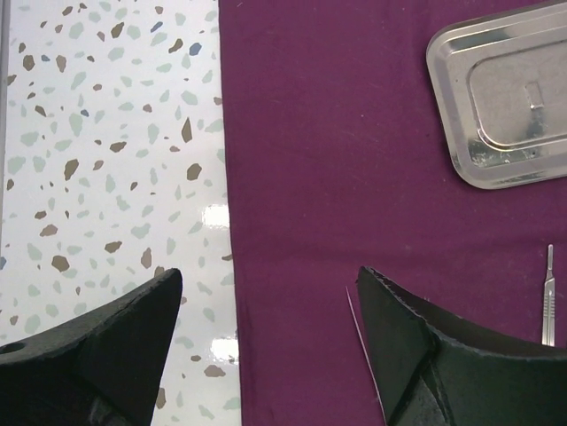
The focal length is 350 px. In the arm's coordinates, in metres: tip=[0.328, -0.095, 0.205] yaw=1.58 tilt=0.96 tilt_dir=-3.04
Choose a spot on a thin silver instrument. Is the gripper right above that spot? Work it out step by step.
Thin silver instrument: pixel (547, 333)
Where the gripper would land: (302, 263)
Error right in the picture ≈ 0.220 m
Error up in the picture ≈ -0.061 m
Picture right, in the arm's axes = (cos(yaw), sin(yaw)) = (cos(1.58), sin(1.58)) = (-0.009, 1.000)
Picture up, in the arm's axes = (-sin(yaw), cos(yaw)) = (-1.000, -0.009)
Move = error right * picture right + error up * picture up = 0.220 * (-0.009, 1.000) + (-0.061) * (-1.000, -0.009) = (0.059, 0.221) m
Target = tip + move = (0.328, -0.095) + (0.059, 0.221) = (0.387, 0.126) m
Length of the move = sqrt(0.059^2 + 0.221^2) = 0.229 m
Lined up (within 0.02 m)? 0.229 >= 0.02, so no
